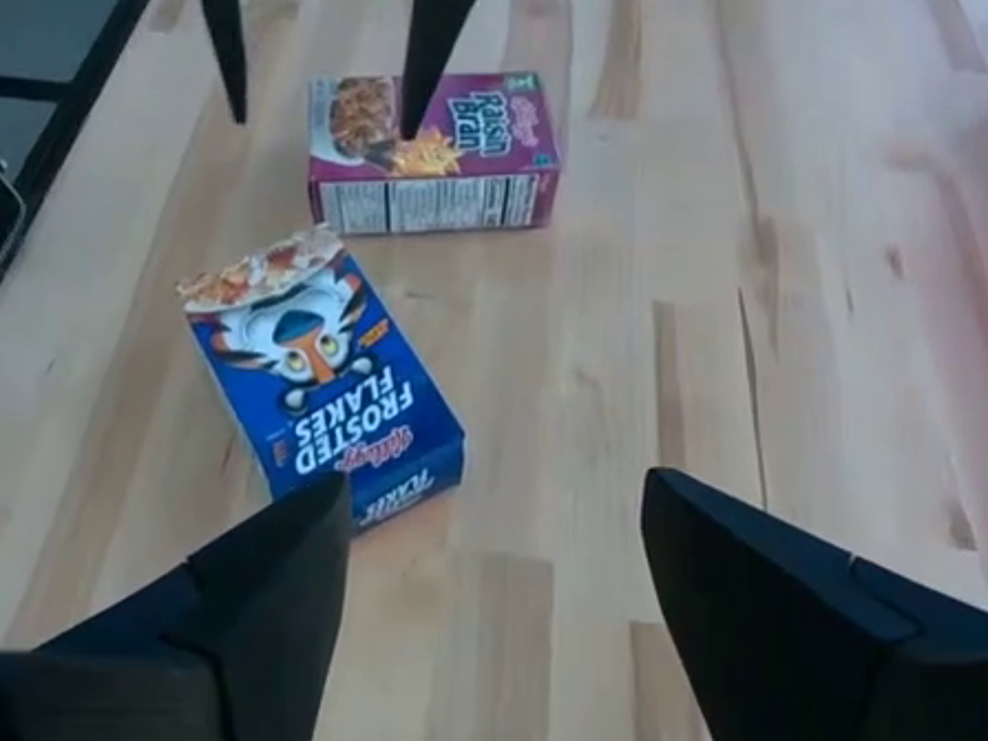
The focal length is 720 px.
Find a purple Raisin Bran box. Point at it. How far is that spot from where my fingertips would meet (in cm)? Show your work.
Where the fingertips would meet: at (513, 507), depth ≈ 10.9 cm
Purple Raisin Bran box: at (465, 178), depth ≈ 33.8 cm
Forward = object depth - fingertip depth = 33.8 - 10.9 = 22.9 cm
Right of the fingertips ≈ 0.0 cm
Down from the fingertips ≈ -11.5 cm
Total distance = sqrt(forward^2 + right^2 + down^2) = sqrt(22.9^2 + 0.0^2 + (-11.5)^2) = 25.6 cm
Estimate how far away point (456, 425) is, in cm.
27.5
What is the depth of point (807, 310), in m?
0.354
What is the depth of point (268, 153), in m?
0.398
